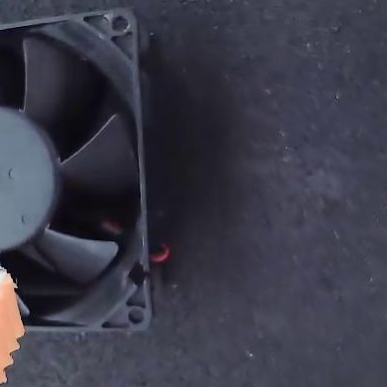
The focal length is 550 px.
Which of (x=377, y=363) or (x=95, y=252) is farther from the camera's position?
(x=377, y=363)

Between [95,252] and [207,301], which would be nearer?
[95,252]

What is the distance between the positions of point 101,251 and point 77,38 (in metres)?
0.06

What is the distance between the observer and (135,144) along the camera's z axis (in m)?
0.15

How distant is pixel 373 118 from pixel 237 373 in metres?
0.10

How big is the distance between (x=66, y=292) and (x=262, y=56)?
98 millimetres

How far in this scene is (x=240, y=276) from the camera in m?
0.18

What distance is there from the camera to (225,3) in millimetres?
173

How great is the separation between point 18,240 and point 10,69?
52mm

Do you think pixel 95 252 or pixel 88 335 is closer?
pixel 95 252

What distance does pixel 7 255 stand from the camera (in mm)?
162

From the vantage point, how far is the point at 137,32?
145 millimetres

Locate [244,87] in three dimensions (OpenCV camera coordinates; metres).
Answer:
(0.017, -0.035, 0.177)

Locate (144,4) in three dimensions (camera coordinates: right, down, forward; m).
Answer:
(-0.017, -0.064, 0.175)

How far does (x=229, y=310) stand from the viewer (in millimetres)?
186

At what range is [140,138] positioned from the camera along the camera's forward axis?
0.15 meters

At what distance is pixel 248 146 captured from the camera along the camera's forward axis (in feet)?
0.59

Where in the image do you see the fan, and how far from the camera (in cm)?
[15, 173], 15.2 cm
